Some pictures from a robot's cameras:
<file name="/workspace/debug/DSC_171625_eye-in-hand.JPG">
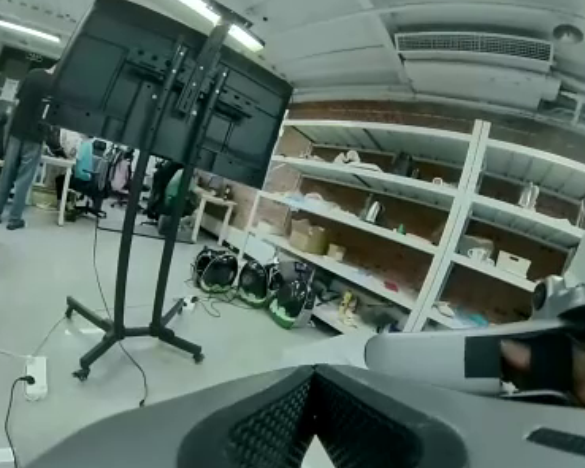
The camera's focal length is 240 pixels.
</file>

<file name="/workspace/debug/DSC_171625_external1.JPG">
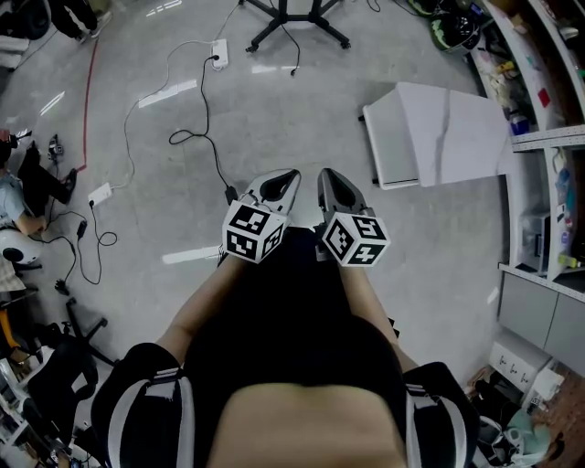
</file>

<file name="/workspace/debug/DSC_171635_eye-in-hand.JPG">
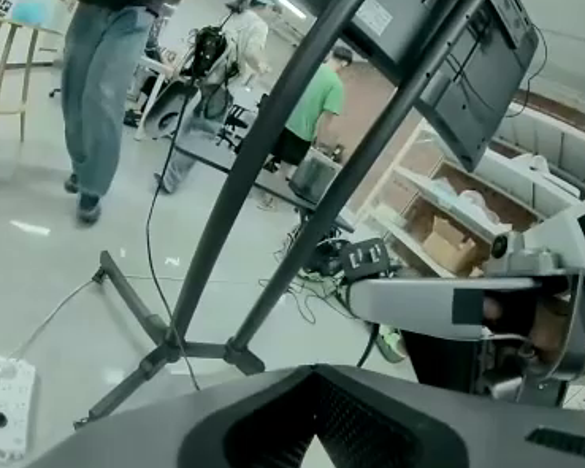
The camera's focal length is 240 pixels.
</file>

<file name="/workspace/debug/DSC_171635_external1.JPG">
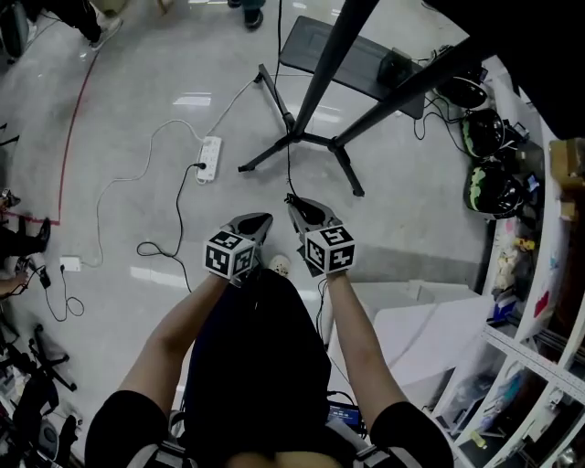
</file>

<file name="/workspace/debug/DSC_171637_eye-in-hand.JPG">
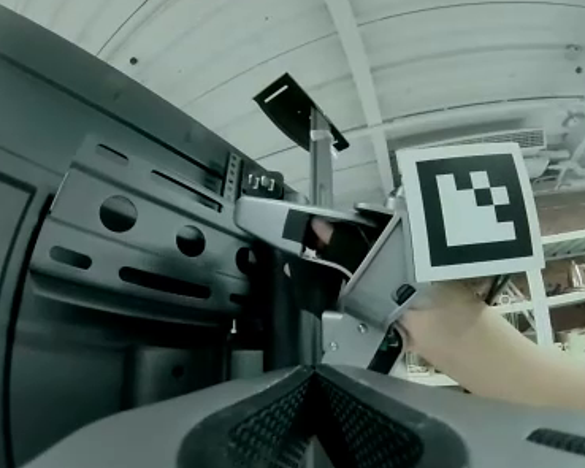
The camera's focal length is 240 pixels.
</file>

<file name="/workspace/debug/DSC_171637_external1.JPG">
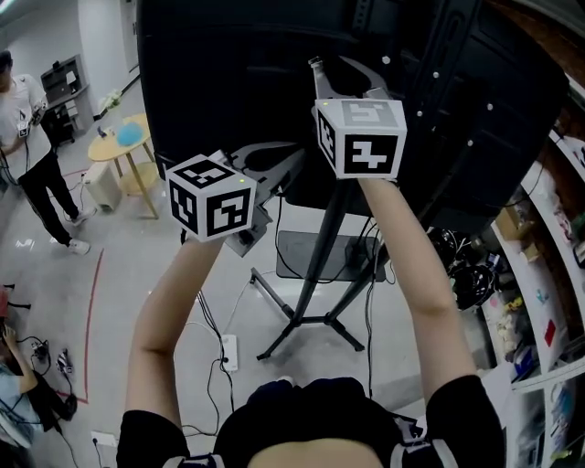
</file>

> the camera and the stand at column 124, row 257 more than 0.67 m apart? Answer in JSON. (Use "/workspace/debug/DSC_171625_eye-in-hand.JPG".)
{"answer": true}
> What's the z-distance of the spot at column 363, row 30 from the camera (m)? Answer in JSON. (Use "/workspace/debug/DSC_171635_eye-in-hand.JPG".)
{"answer_m": 0.40}
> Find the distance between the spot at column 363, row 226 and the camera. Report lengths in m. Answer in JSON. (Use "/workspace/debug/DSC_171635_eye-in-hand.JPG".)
{"answer_m": 2.70}
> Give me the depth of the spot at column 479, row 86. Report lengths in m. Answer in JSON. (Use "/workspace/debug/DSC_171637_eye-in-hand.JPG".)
{"answer_m": 1.30}
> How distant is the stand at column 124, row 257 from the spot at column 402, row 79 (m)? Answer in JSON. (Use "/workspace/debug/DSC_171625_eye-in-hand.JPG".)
{"answer_m": 2.99}
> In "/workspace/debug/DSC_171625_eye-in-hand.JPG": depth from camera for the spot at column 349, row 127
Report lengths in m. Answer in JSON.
{"answer_m": 2.17}
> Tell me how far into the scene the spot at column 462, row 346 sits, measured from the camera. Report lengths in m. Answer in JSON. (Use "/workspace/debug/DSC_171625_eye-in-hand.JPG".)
{"answer_m": 0.09}
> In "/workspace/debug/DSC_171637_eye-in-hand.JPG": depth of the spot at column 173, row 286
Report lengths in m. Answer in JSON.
{"answer_m": 0.19}
